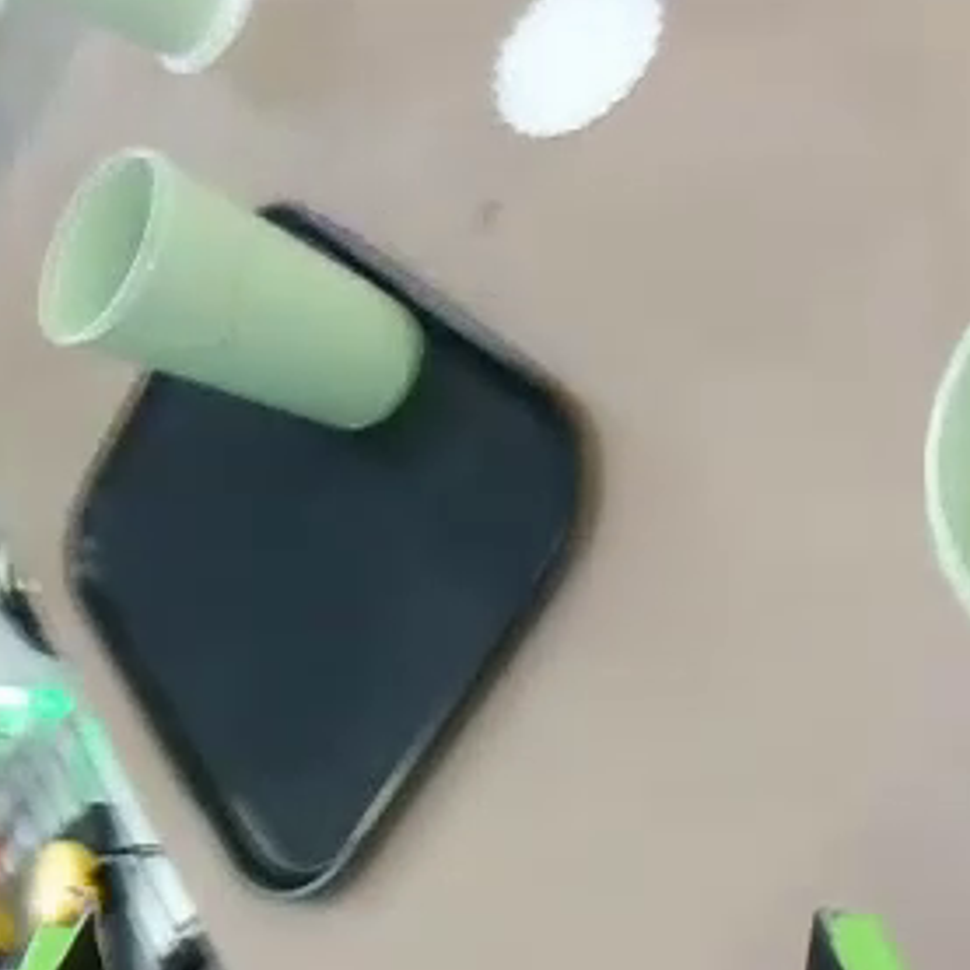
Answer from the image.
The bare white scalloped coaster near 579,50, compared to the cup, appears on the right side in the image.
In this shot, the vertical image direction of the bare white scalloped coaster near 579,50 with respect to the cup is up.
